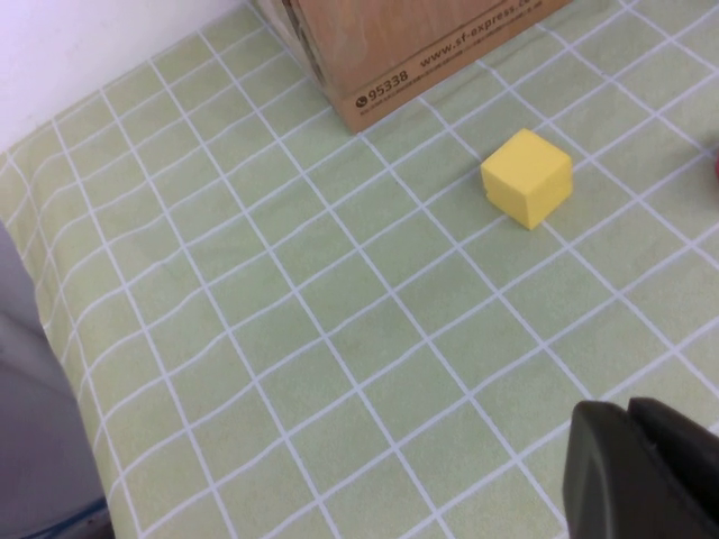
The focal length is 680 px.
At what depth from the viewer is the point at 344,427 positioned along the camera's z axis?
375 mm

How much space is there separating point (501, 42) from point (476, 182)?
4.63 inches

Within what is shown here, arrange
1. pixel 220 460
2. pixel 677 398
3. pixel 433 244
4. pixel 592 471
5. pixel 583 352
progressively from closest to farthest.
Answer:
pixel 592 471, pixel 677 398, pixel 583 352, pixel 220 460, pixel 433 244

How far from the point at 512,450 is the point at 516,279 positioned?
99mm

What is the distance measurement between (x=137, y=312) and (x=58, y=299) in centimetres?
7.8

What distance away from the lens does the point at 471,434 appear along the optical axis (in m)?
0.354

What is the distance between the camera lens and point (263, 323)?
0.422 metres

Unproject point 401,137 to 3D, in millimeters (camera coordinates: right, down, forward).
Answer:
(32, -97, 467)

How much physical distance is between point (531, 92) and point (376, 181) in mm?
119

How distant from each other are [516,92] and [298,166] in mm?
157

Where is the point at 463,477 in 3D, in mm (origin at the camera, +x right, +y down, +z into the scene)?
(54, 101, 345)

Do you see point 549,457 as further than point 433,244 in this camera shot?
No

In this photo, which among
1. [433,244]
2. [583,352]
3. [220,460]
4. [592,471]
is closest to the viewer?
[592,471]

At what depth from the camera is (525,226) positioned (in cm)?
40.4

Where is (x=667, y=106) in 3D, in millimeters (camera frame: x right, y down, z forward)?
(192, -106, 420)

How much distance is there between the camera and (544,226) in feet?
1.321

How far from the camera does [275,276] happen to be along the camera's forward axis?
0.438 metres

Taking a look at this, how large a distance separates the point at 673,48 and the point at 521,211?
16.2 cm

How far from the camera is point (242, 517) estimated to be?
365 millimetres

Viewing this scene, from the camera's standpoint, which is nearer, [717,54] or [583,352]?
[583,352]

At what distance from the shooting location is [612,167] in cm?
41.0

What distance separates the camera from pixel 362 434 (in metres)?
0.370

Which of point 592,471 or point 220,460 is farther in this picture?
point 220,460
